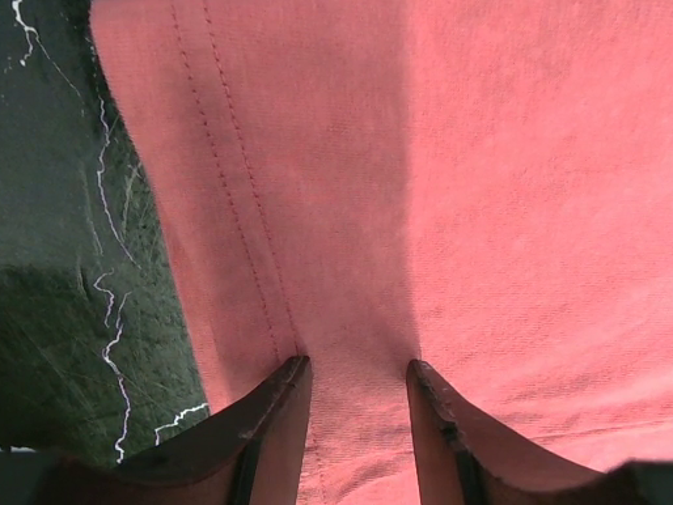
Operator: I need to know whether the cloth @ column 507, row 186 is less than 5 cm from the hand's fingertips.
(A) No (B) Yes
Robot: A
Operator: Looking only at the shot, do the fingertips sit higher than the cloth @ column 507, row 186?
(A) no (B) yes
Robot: A
